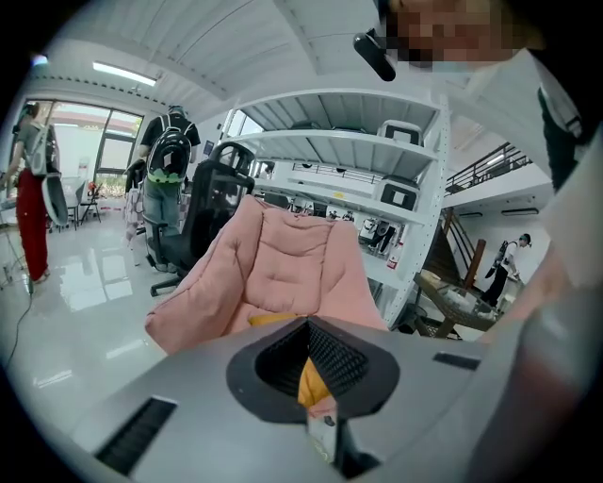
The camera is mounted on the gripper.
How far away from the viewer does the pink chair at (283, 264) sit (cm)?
68.5
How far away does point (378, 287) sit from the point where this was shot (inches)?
51.5
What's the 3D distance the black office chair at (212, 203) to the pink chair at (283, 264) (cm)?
52.3
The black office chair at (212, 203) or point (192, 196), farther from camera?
black office chair at (212, 203)
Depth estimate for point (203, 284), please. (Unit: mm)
341
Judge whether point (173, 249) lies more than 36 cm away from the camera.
Yes.
